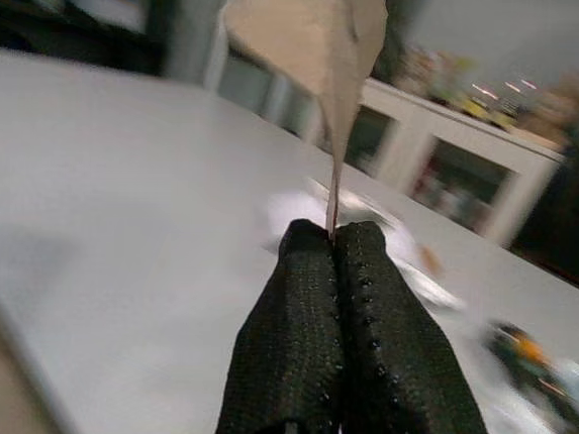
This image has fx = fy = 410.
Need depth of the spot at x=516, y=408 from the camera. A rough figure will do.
approx. 313 mm
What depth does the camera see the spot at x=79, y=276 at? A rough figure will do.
approx. 302 mm
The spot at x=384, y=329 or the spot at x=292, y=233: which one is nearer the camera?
the spot at x=384, y=329
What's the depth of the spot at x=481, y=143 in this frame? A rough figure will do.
approx. 1029 mm
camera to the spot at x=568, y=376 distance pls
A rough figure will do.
approx. 373 mm
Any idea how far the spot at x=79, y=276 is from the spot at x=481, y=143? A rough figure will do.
approx. 997 mm
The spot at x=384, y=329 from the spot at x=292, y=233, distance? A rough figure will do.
approx. 28 mm
